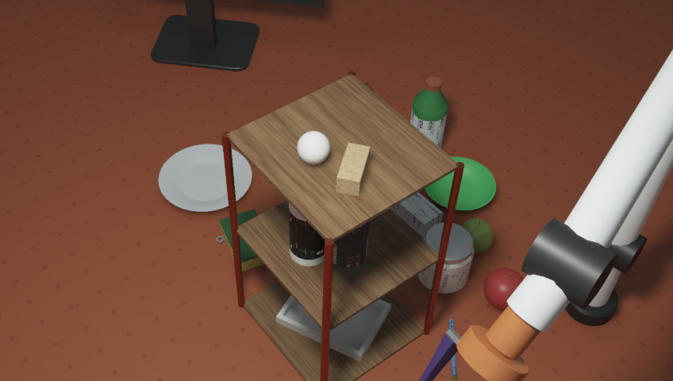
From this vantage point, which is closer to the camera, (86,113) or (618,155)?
(618,155)

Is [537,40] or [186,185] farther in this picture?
[537,40]

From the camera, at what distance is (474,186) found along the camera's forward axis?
1.614 meters

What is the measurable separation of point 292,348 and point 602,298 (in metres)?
0.516

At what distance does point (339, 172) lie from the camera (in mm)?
1042

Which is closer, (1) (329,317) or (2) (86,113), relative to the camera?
(1) (329,317)

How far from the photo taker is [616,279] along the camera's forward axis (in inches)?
53.04

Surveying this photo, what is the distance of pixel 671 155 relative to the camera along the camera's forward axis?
1.150 m

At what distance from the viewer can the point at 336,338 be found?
1.369m

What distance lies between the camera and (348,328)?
4.537 feet

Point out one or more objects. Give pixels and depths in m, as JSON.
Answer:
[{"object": "jar", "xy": [454, 258], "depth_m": 1.378}, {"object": "plate", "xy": [202, 178], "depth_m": 1.606}]

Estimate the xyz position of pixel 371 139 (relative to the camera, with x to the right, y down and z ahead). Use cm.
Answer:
(4.6, -6.9, 112.4)

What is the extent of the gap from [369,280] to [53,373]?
20.89 inches

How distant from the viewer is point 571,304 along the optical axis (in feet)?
4.607

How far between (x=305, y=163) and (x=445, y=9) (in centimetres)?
104.4

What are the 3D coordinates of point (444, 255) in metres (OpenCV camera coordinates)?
(0.160, 0.097, 1.233)

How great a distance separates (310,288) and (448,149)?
598 mm

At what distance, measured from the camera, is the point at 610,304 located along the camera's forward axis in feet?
4.592
